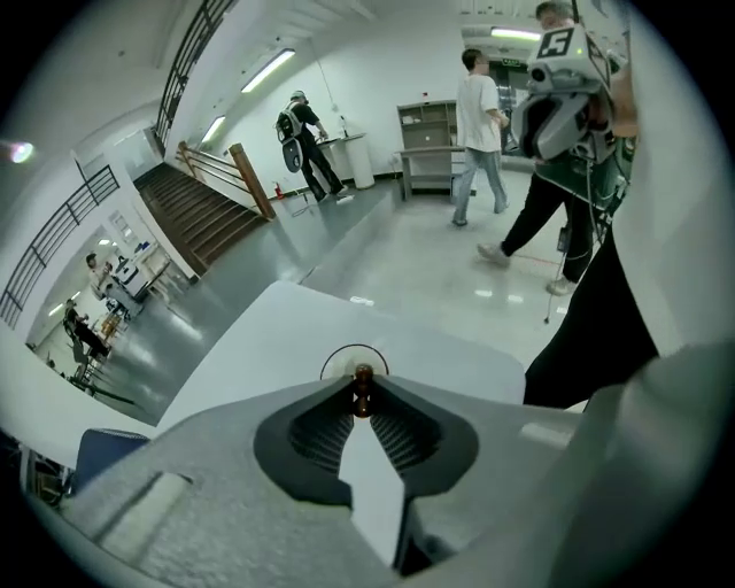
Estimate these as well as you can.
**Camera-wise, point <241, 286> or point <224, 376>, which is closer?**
point <224, 376>

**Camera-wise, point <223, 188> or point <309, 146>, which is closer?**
point <309, 146>

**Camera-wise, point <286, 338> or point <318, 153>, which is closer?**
point <286, 338>

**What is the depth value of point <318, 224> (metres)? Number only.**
1.82

